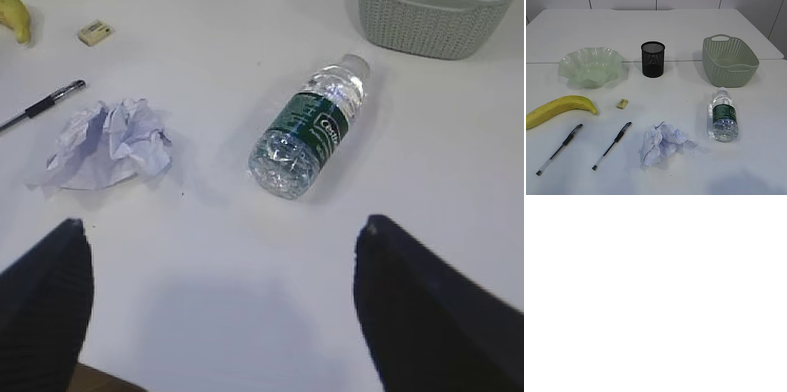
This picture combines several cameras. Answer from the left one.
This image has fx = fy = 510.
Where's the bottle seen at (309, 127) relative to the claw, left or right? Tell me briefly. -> With the gripper as reference, the bottle seen at (309, 127) sits to the right.
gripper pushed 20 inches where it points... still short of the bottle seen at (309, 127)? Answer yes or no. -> no
